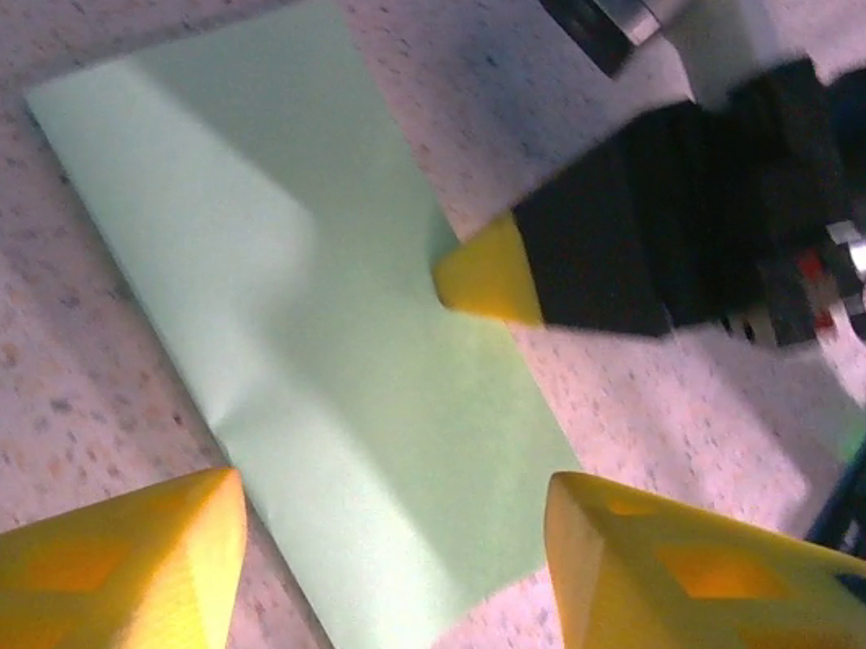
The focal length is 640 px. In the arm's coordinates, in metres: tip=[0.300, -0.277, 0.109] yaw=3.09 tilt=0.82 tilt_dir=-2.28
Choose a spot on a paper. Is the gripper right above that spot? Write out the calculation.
Paper: pixel (238, 160)
Where the gripper would land: (200, 438)
Gap right in the image ≈ 0.008 m
Gap up in the image ≈ 0.081 m
Image right, in the arm's axes = (cos(yaw), sin(yaw)) = (cos(3.09), sin(3.09)) = (-0.999, 0.052)
Image up, in the arm's axes = (-sin(yaw), cos(yaw)) = (-0.052, -0.999)
Move = gap right × image right + gap up × image up = 0.008 × (-0.999, 0.052) + 0.081 × (-0.052, -0.999) = (-0.012, -0.081) m
Goal = tip + move = (0.300, -0.277) + (-0.012, -0.081) = (0.288, -0.358) m
Length of the move = √((-0.012)² + (-0.081)²) = 0.082 m
Lined up (within 0.02 m)? 0.082 ≥ 0.02, so no
